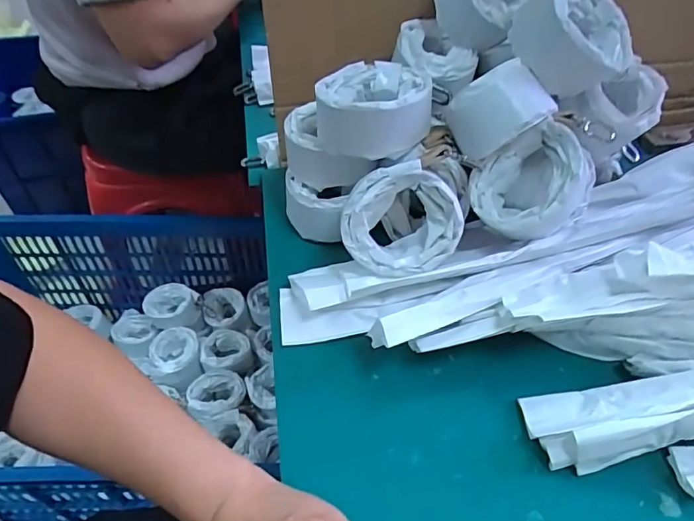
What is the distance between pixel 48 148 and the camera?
1.317m

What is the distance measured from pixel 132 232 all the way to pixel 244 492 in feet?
2.577

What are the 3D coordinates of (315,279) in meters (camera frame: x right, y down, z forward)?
(-0.029, 0.017, 0.460)

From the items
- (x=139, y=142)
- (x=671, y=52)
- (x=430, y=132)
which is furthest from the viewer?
(x=139, y=142)

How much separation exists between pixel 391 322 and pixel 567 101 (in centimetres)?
27.5

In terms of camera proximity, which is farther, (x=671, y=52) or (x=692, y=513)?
(x=671, y=52)

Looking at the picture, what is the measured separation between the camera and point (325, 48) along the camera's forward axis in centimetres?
48.8

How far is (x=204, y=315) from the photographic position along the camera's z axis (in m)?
1.070

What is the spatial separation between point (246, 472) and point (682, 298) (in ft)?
1.150

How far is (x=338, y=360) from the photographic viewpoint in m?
0.430

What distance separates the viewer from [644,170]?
0.553 m

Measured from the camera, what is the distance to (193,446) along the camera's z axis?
1.100 ft

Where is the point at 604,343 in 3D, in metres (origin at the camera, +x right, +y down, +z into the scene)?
(0.218, 0.070, 0.428)

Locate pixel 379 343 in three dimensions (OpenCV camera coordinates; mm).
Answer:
(25, 64, 394)

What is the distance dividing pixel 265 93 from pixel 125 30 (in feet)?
0.632

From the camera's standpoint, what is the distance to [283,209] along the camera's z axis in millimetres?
538

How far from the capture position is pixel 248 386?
38.58 inches

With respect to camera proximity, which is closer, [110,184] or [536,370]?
[536,370]

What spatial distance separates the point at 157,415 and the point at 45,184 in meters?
1.342

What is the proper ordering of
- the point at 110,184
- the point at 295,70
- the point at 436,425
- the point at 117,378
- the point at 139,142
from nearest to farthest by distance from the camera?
the point at 117,378, the point at 436,425, the point at 295,70, the point at 139,142, the point at 110,184

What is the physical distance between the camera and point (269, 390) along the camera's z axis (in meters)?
0.983

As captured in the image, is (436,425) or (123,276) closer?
(436,425)

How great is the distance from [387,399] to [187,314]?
2.485ft
